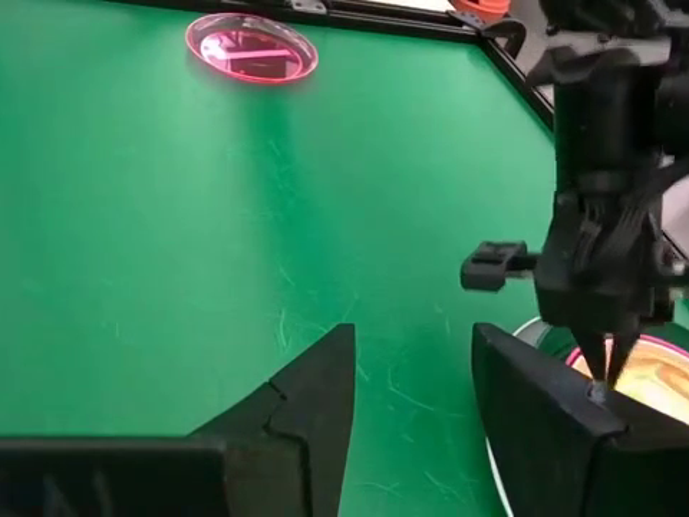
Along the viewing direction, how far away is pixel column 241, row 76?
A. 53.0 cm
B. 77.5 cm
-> A
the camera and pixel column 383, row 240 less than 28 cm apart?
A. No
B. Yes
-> A
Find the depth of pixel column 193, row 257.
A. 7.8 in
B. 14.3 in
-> B
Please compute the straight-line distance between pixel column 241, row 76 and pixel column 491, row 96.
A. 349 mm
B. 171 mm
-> A
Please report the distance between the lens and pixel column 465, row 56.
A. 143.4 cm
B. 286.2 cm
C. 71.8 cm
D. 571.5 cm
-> C
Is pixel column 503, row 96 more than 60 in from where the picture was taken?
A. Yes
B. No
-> B
